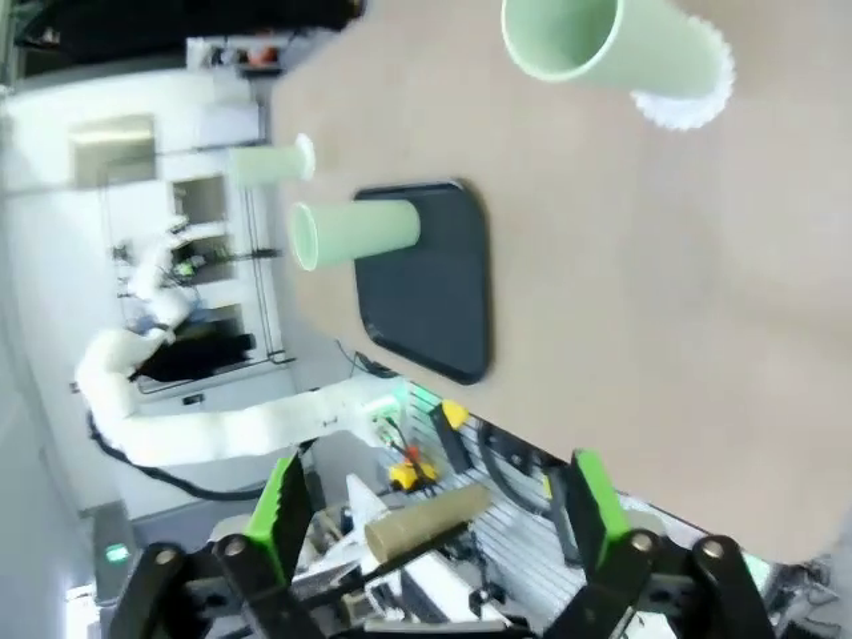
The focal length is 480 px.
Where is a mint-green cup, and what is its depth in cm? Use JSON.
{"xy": [336, 233], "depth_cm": 57.4}
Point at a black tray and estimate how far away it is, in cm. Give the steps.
Location: (424, 293)
Edge pixels: (419, 186), (425, 367)
Span in the image = √((425 - 419)² + (367 - 186)²) = 181 px
Real span ≈ 25.8 cm
Distance from the camera = focal length · real span / span in the image = 480 · 25.8 / 181 = 68.4 cm
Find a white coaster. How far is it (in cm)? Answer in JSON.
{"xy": [672, 113], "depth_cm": 32.4}
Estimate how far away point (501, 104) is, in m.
0.476
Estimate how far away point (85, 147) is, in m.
3.157
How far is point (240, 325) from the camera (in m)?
4.235
